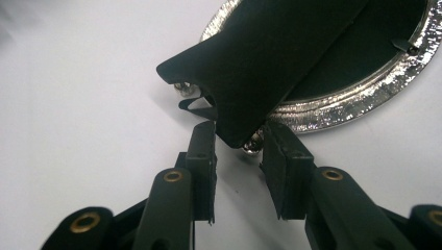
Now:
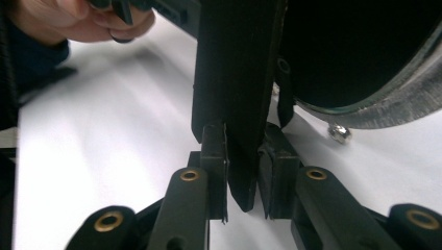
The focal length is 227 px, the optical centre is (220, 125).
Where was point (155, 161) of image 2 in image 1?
[126, 112]
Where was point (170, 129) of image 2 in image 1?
[136, 77]
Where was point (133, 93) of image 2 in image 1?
[83, 44]
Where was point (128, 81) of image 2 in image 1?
[74, 32]
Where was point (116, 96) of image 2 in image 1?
[61, 49]
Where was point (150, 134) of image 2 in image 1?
[114, 85]
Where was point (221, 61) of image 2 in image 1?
moved
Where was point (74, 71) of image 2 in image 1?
out of view
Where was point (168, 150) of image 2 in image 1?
[138, 98]
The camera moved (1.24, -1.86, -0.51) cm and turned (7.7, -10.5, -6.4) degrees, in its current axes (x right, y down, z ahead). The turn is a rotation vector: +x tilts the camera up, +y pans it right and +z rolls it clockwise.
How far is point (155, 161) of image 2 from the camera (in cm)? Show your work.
In image 1: (126, 112)
Lens distortion: small
Without the rotation = (126, 112) rotated by (-7.7, 10.5, 6.4) degrees = (172, 135)
Parallax in y = 135 - 161 = -26 px
Pixels from centre = 135 - 125 = 10 px
Depth = (focal length * move down - pixels from centre * move ahead) / parallax = (227 * (-1.86) - 10 * (-0.51)) / (-26) = (-422.22 - (-5.1)) / (-26) = -417.12 / (-26) = 16.0 cm
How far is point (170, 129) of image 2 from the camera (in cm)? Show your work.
In image 1: (136, 77)
Lens distortion: small
Without the rotation = (136, 77) rotated by (-7.7, 10.5, 6.4) degrees = (186, 103)
Parallax in y = 103 - 129 = -26 px
Pixels from centre = 103 - 125 = -22 px
Depth = (focal length * move down - pixels from centre * move ahead) / parallax = (227 * (-1.86) - (-22) * (-0.51)) / (-26) = (-422.22 - 11.22) / (-26) = -433.44 / (-26) = 16.7 cm
